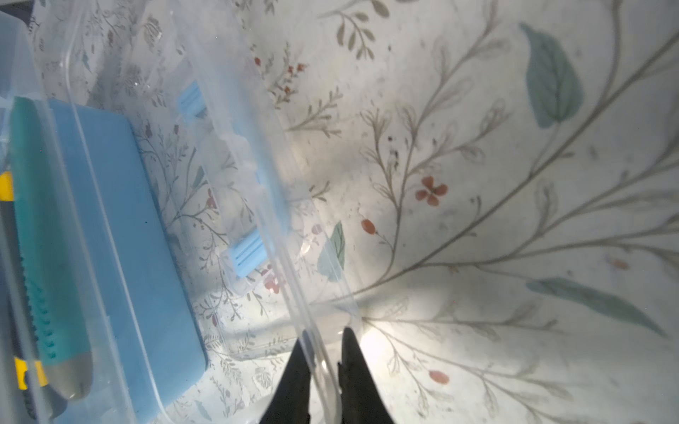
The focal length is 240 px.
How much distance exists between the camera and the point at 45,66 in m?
0.359

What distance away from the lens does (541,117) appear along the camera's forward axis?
8.3 cm

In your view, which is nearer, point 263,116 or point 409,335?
point 409,335

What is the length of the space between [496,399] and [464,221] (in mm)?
70

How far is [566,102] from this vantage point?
7.9cm

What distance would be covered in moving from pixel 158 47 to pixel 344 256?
0.225 meters

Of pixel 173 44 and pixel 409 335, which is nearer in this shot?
pixel 409 335

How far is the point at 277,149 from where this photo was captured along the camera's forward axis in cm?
14.1

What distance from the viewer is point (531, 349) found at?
0.297ft

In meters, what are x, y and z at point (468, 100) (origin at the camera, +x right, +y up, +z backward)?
(0.055, 0.039, -0.093)

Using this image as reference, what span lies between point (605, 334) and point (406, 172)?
0.084 meters

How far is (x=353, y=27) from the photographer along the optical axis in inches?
4.49

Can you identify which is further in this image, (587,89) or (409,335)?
(409,335)

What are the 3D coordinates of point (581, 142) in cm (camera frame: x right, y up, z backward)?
(8.4, 2.0, -7.9)

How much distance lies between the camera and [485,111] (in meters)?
0.091

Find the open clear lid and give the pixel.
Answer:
[272, 205]

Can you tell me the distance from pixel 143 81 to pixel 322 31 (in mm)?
192

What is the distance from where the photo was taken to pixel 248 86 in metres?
0.148
